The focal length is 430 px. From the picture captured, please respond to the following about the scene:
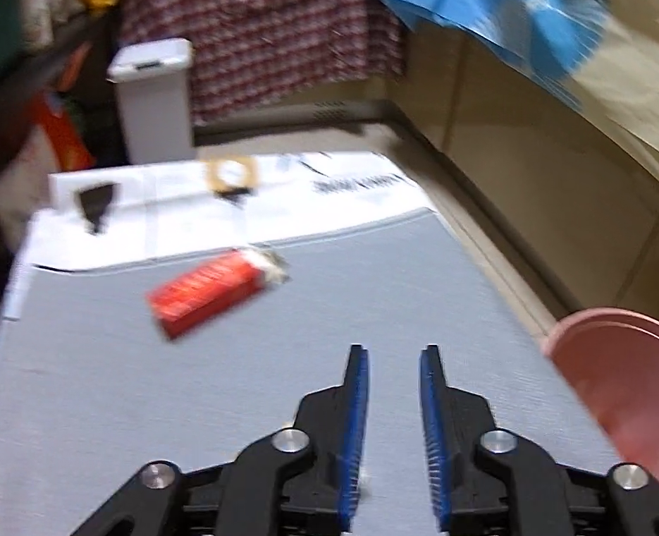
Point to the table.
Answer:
[113, 397]

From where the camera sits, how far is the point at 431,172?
3.825ft

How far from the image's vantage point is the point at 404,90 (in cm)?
118.6

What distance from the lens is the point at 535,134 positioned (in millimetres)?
705

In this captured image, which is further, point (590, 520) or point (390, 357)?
point (390, 357)

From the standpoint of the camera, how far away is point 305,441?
0.252 ft

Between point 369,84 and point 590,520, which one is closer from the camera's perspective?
point 590,520

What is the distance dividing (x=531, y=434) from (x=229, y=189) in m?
0.383

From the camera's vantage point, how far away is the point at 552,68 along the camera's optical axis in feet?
1.779

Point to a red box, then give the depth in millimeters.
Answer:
[208,291], 344 millimeters

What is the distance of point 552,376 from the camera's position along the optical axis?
0.299 m

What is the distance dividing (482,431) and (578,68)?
60.1cm

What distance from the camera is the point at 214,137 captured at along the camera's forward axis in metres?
1.240

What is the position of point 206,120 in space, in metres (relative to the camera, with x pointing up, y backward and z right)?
(0.414, -1.162, -0.364)

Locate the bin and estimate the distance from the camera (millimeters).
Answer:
(649, 390), 415 millimeters

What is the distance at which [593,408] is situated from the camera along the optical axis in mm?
485

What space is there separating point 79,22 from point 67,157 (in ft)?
0.952

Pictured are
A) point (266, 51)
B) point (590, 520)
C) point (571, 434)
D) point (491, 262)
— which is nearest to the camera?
point (590, 520)

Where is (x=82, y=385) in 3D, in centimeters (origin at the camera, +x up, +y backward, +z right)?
(-9.2, -29.2, -19.6)

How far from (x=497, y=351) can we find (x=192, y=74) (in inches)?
42.69
